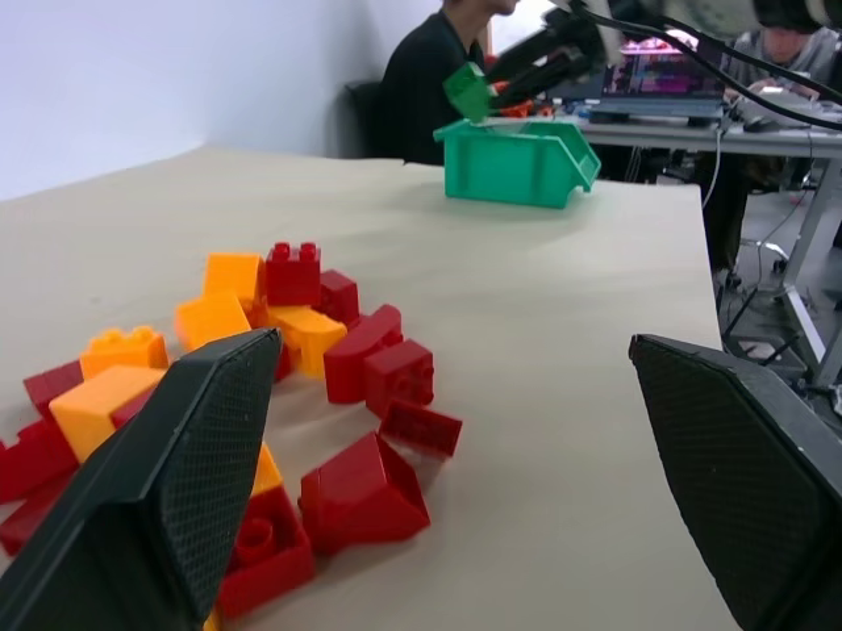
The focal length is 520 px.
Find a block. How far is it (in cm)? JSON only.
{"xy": [141, 347], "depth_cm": 25.3}
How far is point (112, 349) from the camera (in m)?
0.248
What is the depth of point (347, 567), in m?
0.181
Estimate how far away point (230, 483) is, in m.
0.076
